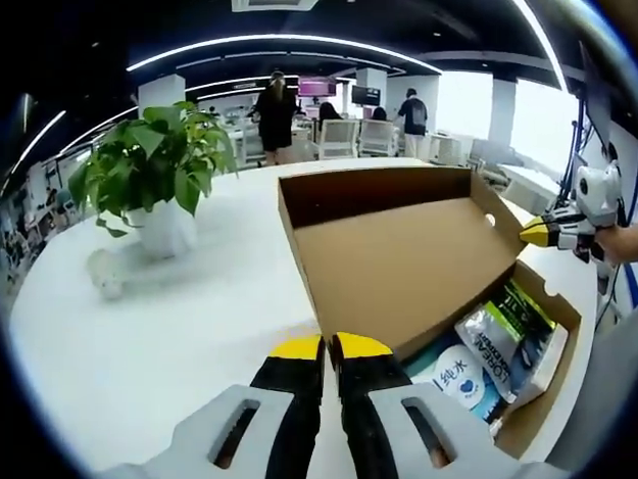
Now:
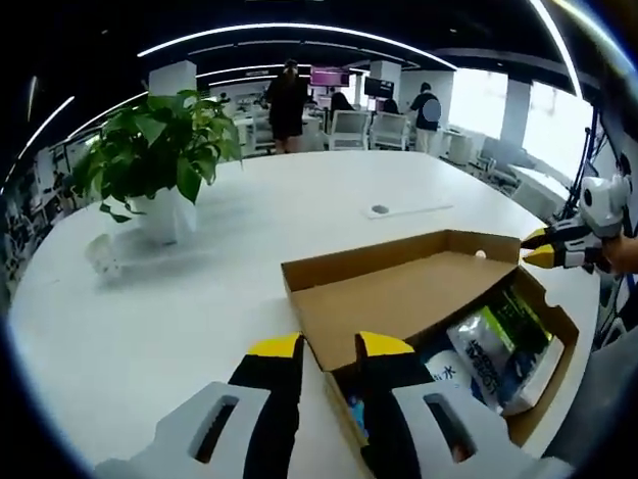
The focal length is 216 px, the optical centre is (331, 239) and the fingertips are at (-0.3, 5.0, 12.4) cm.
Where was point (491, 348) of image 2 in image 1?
[498, 340]
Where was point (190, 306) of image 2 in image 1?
[194, 319]
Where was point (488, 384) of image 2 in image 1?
[499, 374]
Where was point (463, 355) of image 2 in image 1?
[473, 348]
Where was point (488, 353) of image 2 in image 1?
[496, 345]
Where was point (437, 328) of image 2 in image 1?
[444, 325]
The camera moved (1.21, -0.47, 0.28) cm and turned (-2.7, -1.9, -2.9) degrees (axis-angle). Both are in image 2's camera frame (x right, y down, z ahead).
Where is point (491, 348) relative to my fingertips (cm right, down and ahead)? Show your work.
Same point in image 1: (498, 340)
Lens distortion: too large to triangulate
Depth by eye ~ 15.7 cm
Right of the camera ~ 16.8 cm
Down from the camera ~ 11.5 cm
Offset = (right, down, depth) - fingertips = (16.8, 11.5, 15.7) - (-0.3, 5.0, 12.4) = (17.1, 6.5, 3.3) cm
Between the fingers? no
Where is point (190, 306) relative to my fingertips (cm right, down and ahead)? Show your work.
Same point in image 1: (194, 319)
Lens distortion: large, but it has little effect on this depth
With the camera's turn undone = (194, 319) rotated by (2.7, 1.9, 2.9) degrees = (202, 300)
Parallax in x = 202 - 190 = 12 px
Pixels from centre = 202 - 331 = -129 px
Depth = (focal length * move right - pixels from centre * move ahead) / parallax = (216 * 1.21 - (-129) * 0.28) / 12 = (261.36 - (-36.12)) / 12 = 297.48 / 12 = 24.8 cm
Right of the camera ~ -20.0 cm
Down from the camera ~ 9.6 cm
Offset = (right, down, depth) - fingertips = (-20.0, 9.6, 24.8) - (-0.3, 5.0, 12.4) = (-19.7, 4.6, 12.4) cm
Between the fingers? no
